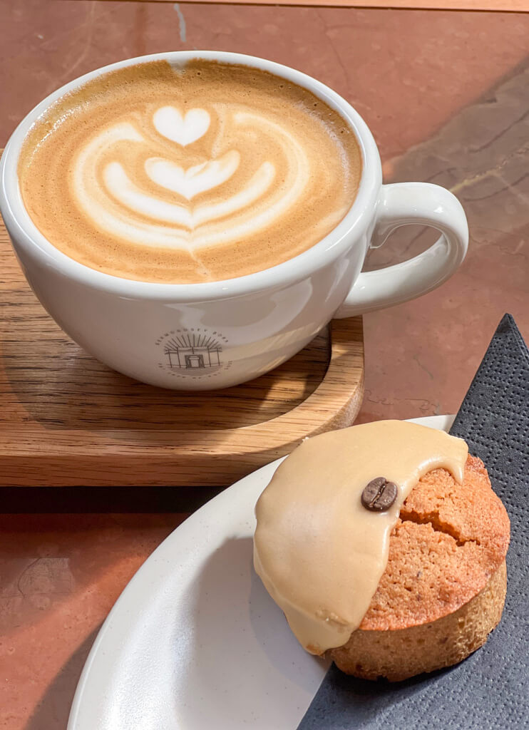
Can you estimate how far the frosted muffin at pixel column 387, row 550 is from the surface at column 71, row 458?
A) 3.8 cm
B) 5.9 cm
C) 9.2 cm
C) 9.2 cm

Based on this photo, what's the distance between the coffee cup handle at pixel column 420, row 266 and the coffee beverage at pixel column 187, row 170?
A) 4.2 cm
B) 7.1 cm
B) 7.1 cm

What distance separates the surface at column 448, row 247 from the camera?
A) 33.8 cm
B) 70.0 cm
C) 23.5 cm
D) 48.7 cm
A) 33.8 cm

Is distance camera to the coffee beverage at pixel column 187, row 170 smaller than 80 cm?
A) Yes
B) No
A) Yes

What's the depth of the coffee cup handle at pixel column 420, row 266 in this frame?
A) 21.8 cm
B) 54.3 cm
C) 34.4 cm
C) 34.4 cm

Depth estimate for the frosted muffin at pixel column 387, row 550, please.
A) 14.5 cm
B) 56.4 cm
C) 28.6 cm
C) 28.6 cm

